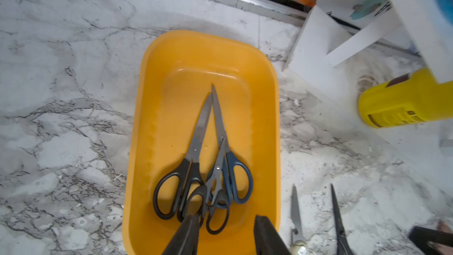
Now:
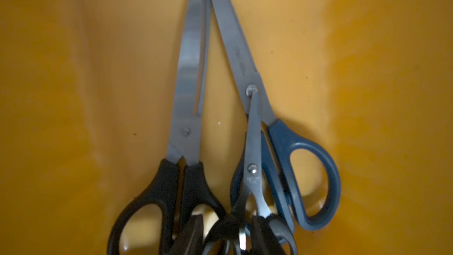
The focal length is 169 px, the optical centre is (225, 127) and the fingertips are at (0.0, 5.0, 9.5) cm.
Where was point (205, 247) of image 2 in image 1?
[192, 196]
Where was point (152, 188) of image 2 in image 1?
[178, 169]
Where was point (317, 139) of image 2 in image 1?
[245, 162]
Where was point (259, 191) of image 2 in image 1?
[219, 177]
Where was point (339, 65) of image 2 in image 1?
[256, 134]
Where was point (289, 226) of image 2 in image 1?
[229, 200]
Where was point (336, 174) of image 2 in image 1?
[252, 179]
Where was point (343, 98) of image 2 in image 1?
[254, 147]
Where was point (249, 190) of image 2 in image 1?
[215, 176]
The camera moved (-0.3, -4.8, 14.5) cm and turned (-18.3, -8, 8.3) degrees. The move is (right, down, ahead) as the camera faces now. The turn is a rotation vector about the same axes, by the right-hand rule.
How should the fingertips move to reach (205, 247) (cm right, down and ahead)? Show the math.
Same point in image 1: (192, 196)
Lens distortion: small
With the camera's turn undone = (192, 196) rotated by (18.3, 8, -8.3) degrees = (223, 140)
Shift in y = 140 − 247 = -107 px
Pixels from centre = 140 − 127 = 13 px
Depth = (focal length × move down − pixels from centre × move ahead) ÷ shift = (169 × (-4.8) − 13 × 14.5) ÷ (-107) = (-811.2 − 188.5) ÷ (-107) = -999.7 ÷ (-107) = 9.3 cm
Right of the camera ≈ -1.1 cm
Down from the camera ≈ 6.2 cm
Offset = (right, down, depth) − fingertips = (-1.1, 6.2, 9.3) − (0.0, 5.0, 9.5) = (-1.1, 1.2, -0.2) cm
Between the fingers? yes
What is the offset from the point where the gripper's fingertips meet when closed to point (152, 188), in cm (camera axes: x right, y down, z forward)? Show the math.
Same point in image 1: (178, 169)
Lens distortion: small
With the camera's turn undone = (178, 169) rotated by (18.3, 8, -8.3) degrees = (206, 118)
Shift in y = 118 − 188 = -70 px
Pixels from centre = 118 − 127 = -9 px
Depth = (focal length × move down − pixels from centre × move ahead) ÷ shift = (169 × (-4.8) − (-9) × 14.5) ÷ (-70) = (-811.2 − (-130.5)) ÷ (-70) = -680.7 ÷ (-70) = 9.7 cm
Right of the camera ≈ -4.2 cm
Down from the camera ≈ 3.2 cm
Offset = (right, down, depth) − fingertips = (-4.2, 3.2, 9.7) − (0.0, 5.0, 9.5) = (-4.2, -1.8, 0.2) cm
Between the fingers? maybe
